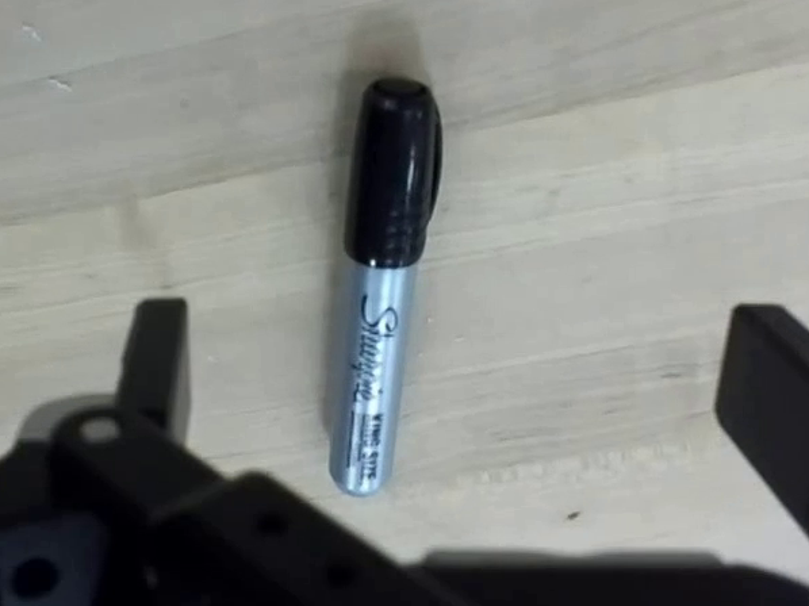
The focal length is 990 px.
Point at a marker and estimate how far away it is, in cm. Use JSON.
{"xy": [382, 299], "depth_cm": 28.6}
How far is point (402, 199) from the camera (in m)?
0.268
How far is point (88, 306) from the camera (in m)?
0.313
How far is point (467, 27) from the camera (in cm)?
26.5
